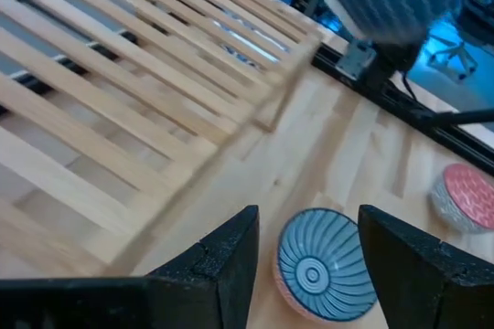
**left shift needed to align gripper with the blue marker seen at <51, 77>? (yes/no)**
not in view

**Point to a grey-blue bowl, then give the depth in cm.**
<321, 273>, 34.6 cm

